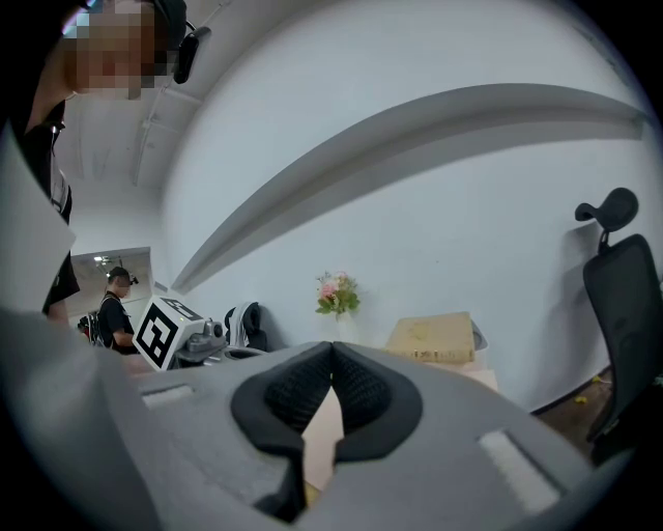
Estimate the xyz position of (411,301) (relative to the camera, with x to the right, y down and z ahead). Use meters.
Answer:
(0.293, 0.134, 0.523)

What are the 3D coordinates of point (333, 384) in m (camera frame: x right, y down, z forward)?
(0.001, 0.089, 0.100)

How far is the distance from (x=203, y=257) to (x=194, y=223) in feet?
1.021

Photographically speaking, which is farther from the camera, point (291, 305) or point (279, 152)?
point (291, 305)

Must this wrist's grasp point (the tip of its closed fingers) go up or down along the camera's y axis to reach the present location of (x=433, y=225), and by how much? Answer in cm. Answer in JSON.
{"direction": "up", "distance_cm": 18.4}

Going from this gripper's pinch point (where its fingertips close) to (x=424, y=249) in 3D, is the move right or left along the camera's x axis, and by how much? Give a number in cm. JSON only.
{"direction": "right", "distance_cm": 32.5}

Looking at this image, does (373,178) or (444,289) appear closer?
(444,289)

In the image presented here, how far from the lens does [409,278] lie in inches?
20.39

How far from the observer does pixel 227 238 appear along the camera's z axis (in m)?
0.921

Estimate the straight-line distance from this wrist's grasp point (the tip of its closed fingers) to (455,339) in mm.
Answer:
381

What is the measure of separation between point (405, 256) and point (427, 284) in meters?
0.126

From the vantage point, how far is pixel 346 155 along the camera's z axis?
512 millimetres

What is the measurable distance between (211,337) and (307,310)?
1.909 feet

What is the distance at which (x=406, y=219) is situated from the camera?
1.638 feet

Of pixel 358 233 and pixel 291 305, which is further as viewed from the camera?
pixel 291 305

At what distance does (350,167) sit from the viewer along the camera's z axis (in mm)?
558

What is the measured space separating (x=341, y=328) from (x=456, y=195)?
61.5 cm

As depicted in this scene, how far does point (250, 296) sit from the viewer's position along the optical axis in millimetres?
919

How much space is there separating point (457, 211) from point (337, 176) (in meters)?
0.464

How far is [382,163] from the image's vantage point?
0.505 m

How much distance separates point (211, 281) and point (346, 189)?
133.2cm

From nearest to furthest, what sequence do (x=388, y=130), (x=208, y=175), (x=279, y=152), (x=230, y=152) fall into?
1. (x=388, y=130)
2. (x=279, y=152)
3. (x=230, y=152)
4. (x=208, y=175)

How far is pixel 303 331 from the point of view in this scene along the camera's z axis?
759mm

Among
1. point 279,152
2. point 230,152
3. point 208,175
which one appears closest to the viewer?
point 279,152

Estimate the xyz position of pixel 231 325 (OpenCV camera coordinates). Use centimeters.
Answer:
(-60.2, 36.7, 81.8)

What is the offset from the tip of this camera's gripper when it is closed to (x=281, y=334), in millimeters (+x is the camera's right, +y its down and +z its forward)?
(-280, 351, 728)

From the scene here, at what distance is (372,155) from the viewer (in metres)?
0.516
